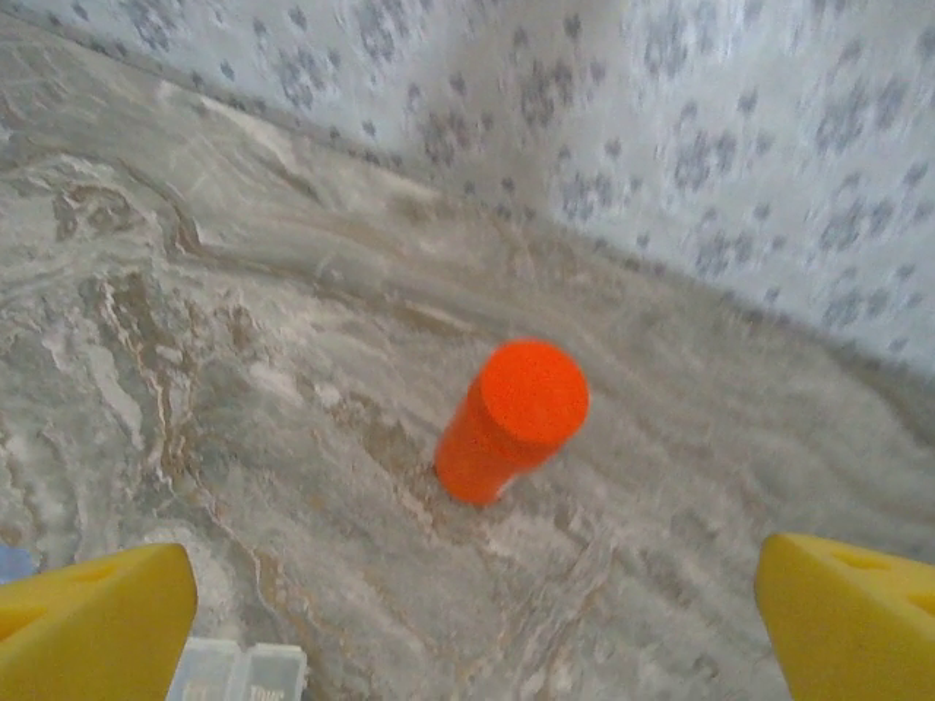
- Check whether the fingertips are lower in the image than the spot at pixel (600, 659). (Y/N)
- N
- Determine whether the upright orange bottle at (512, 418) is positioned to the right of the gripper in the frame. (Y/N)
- Y
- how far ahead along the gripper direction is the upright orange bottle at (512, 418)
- 13.8 cm
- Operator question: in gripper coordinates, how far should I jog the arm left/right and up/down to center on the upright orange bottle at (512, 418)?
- 1.7 cm right and 5.7 cm down
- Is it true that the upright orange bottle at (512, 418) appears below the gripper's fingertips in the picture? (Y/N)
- N
